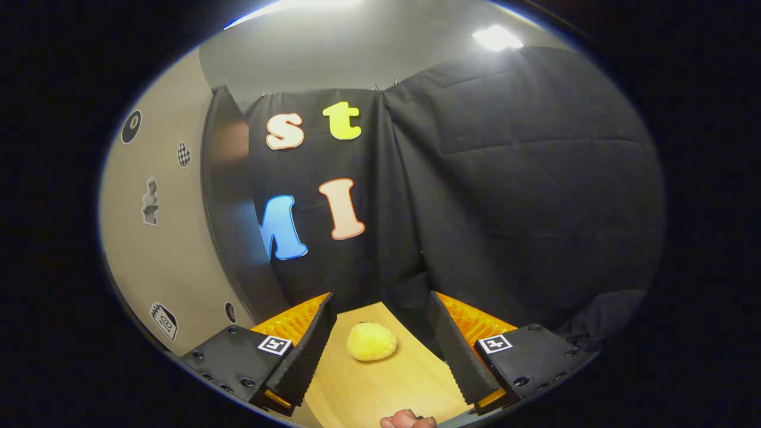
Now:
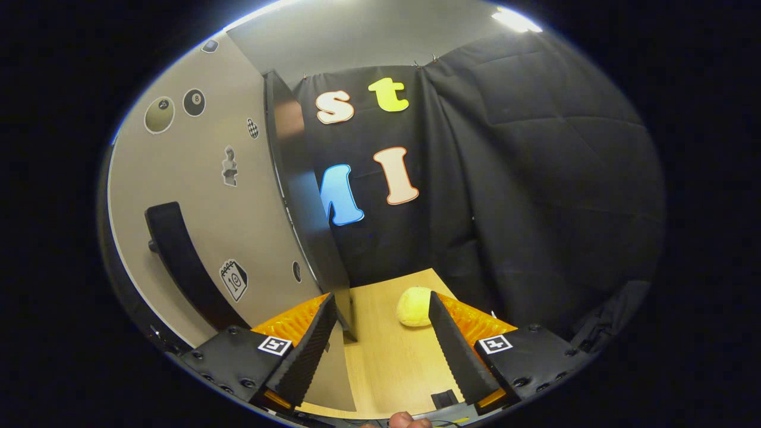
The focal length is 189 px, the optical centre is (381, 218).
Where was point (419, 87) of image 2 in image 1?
[374, 113]
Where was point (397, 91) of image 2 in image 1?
[351, 117]
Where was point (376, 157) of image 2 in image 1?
[321, 188]
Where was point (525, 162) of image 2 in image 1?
[477, 193]
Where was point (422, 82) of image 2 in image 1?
[378, 108]
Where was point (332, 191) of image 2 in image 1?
[274, 224]
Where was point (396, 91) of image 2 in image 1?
[350, 117]
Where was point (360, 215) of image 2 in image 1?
[303, 250]
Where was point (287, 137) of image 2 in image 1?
[227, 164]
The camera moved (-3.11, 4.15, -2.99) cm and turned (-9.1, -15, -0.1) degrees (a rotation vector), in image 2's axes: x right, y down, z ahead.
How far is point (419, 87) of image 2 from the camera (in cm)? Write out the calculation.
Same point in image 1: (374, 113)
Lens distortion: too large to triangulate
Estimated depth: about 83.3 cm
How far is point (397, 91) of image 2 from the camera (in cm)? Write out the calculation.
Same point in image 1: (351, 117)
Lens distortion: too large to triangulate
Estimated depth: about 83.4 cm
